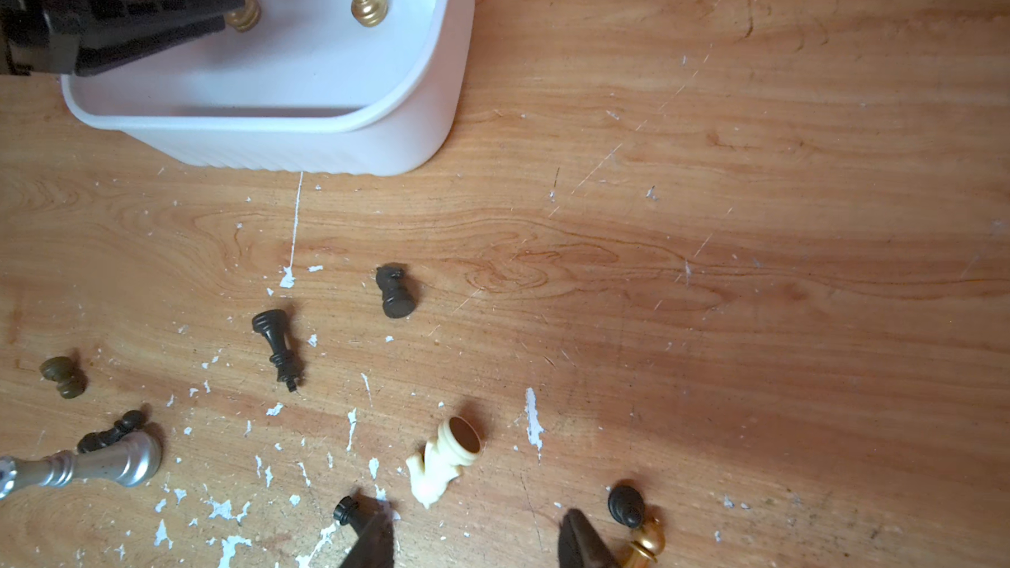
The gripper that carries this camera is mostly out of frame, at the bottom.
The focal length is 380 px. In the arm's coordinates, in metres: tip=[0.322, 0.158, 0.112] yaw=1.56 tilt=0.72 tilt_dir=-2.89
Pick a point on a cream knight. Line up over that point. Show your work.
Cream knight: at (442, 462)
Going straight down, the gripper lands at: (525, 473)
Offset right in the picture ~ -0.039 m
Offset up in the picture ~ 0.006 m
Picture right, in the arm's axes = (cos(yaw), sin(yaw)) = (cos(1.56), sin(1.56)) = (0.011, 1.000)
Picture up, in the arm's axes = (-sin(yaw), cos(yaw)) = (-1.000, 0.011)
Move = offset right * picture right + offset up * picture up = -0.039 * (0.011, 1.000) + 0.006 * (-1.000, 0.011) = (-0.006, -0.039) m
Goal = tip + move = (0.322, 0.158) + (-0.006, -0.039) = (0.316, 0.119) m
Length of the move = sqrt((-0.006)**2 + (-0.039)**2) = 0.039 m
Already lined up (within 0.02 m)? 0.039 >= 0.02, so no
